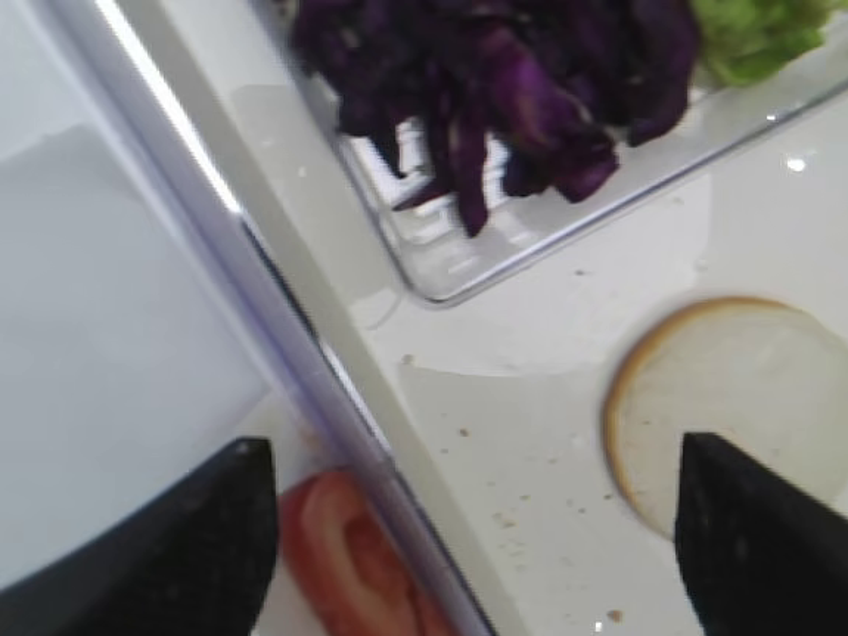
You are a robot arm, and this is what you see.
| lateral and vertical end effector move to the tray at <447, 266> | 8 mm left; 2 mm up |
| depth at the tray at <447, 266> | 230 mm |
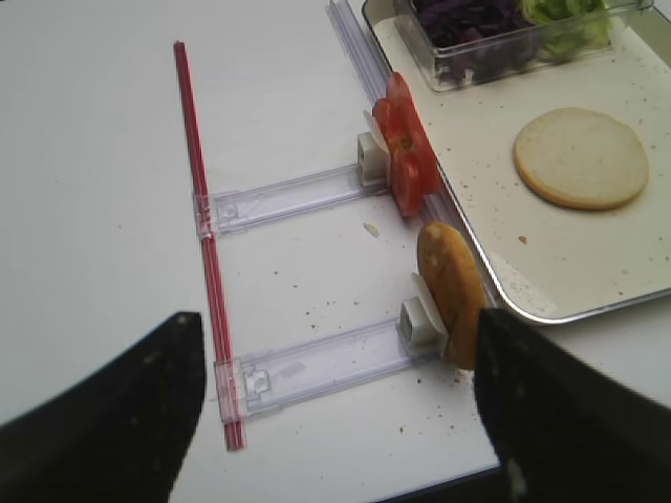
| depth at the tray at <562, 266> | 358 mm |
